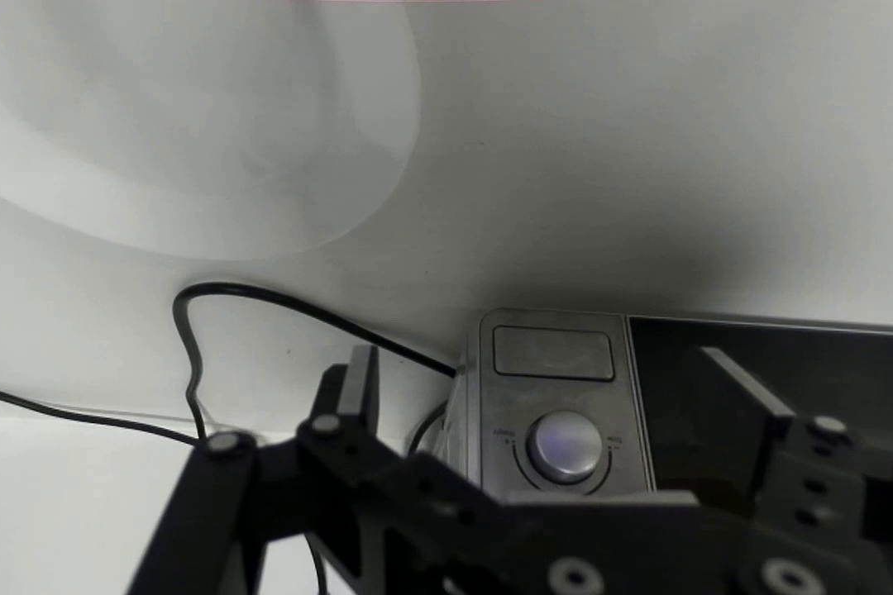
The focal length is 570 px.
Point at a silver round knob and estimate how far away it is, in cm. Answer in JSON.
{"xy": [565, 448], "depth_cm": 25.1}
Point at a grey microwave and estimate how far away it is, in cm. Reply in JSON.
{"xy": [548, 352], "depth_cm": 28.5}
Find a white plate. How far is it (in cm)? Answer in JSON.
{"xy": [226, 199], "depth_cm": 24.7}
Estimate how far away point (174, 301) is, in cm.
33.0
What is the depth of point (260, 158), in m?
0.227
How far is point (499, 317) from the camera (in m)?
0.295
